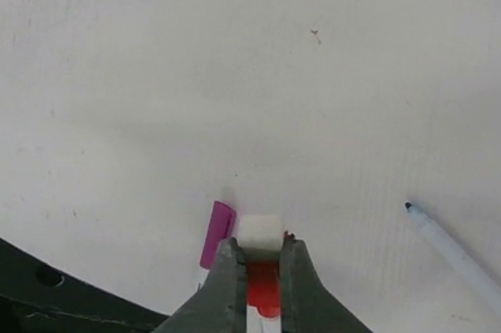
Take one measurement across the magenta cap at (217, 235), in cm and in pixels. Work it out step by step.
Real size: about 4.1 cm
Edge pixels: (209, 268), (226, 204)
Size in the image = sqrt((226 - 209)^2 + (268 - 204)^2) = 66 px
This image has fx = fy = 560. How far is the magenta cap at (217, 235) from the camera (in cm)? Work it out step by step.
Depth = focal length * real size / size in the image = 560 * 4.1 / 66 = 34.8 cm
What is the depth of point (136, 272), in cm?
39.1
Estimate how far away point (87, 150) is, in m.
0.43
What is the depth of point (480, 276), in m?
0.26
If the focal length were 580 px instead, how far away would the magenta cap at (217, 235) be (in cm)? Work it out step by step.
Depth = focal length * real size / size in the image = 580 * 4.1 / 66 = 36.0 cm
